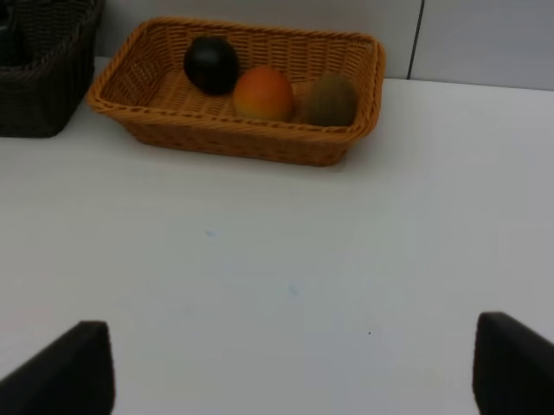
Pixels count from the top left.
Looking at the picture, what's the actual width of the mangosteen near (211, 65)? Measure in cm. 6.3 centimetres
What's the z-distance of the dark basket near (42, 78) from the camera? Measure in cm. 52.7 centimetres
how far the dark basket near (42, 78) from the light basket near (234, 143)
Measure in cm. 19.8 centimetres
